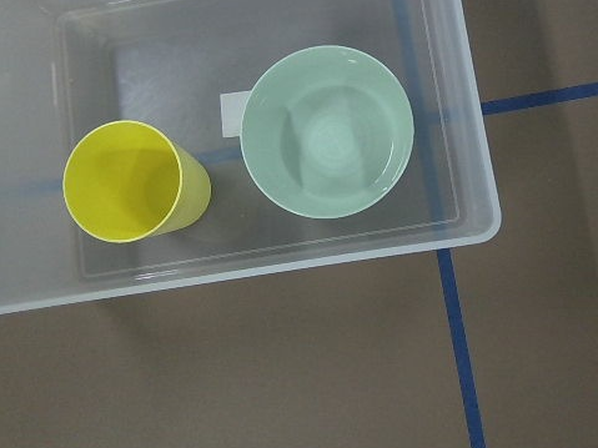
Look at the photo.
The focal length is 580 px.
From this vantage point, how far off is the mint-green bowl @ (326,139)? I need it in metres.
Somewhere near 0.44 metres.
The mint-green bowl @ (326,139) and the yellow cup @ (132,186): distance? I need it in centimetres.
Estimated: 15 centimetres.
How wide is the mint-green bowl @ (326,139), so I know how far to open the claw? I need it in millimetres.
That'd be about 119 millimetres.
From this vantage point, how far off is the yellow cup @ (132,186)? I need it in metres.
0.43 metres or so.
